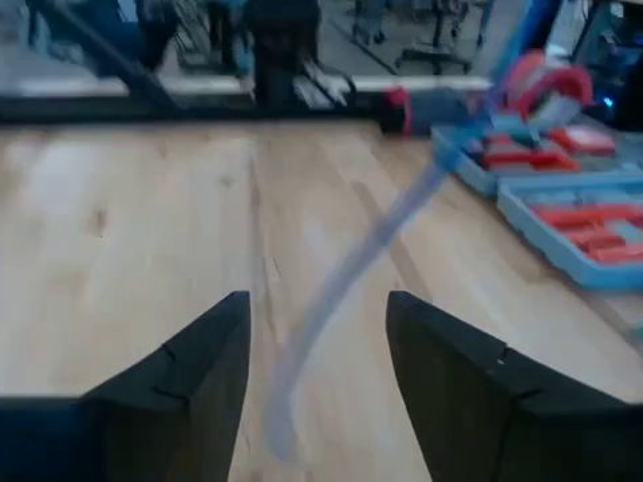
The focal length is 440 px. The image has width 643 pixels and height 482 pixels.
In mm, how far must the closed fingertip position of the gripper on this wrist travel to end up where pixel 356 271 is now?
209

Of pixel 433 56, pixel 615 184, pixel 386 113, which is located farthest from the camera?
pixel 433 56

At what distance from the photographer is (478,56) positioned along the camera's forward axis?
159.47 inches

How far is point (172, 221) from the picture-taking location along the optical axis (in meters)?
0.35

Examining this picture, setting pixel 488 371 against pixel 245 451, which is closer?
pixel 488 371

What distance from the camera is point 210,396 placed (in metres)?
0.07

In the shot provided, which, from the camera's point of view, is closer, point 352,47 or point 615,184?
point 615,184

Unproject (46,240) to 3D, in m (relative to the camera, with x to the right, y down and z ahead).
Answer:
(-0.212, -0.001, 0.314)

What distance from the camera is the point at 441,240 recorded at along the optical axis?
0.36 meters

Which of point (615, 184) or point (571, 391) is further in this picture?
point (615, 184)

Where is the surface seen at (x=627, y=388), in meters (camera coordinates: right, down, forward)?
(0.167, 0.081, 0.254)

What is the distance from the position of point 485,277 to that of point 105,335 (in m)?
0.26

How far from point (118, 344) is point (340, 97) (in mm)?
418

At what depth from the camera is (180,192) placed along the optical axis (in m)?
0.39

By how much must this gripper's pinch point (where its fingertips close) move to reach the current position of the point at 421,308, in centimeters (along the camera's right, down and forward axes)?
(2.1, -0.4, -1.4)

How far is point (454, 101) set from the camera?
527 millimetres

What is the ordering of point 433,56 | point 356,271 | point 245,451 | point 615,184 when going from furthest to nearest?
point 433,56 → point 615,184 → point 356,271 → point 245,451

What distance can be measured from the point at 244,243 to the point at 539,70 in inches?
16.40

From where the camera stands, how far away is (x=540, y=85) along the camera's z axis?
528mm

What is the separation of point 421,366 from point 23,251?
0.32m

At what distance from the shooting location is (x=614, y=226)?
358mm

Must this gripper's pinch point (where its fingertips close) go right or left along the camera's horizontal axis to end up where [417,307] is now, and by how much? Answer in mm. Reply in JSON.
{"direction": "right", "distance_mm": 20}

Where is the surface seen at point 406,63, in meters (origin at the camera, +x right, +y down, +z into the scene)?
(0.731, -1.544, 3.840)

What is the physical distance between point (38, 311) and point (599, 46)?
3761mm

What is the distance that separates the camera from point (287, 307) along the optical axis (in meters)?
0.28

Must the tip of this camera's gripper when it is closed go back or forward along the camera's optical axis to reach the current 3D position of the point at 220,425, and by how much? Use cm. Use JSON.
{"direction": "back", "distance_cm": 3.6}

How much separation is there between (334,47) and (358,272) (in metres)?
4.27
